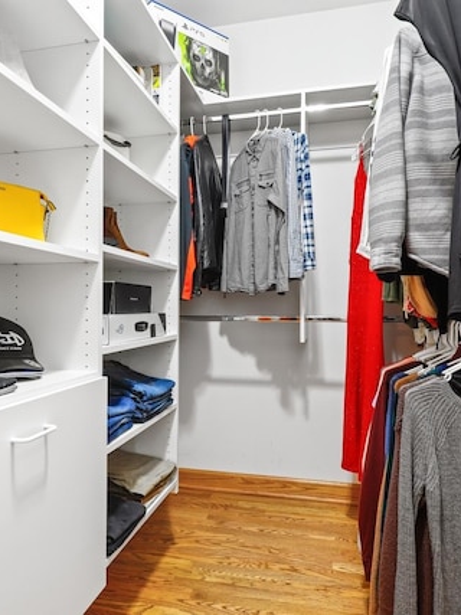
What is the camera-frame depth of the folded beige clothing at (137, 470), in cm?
161.9
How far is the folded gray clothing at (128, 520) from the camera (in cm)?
135.5
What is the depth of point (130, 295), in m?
1.446
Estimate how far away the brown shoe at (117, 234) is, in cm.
155.8
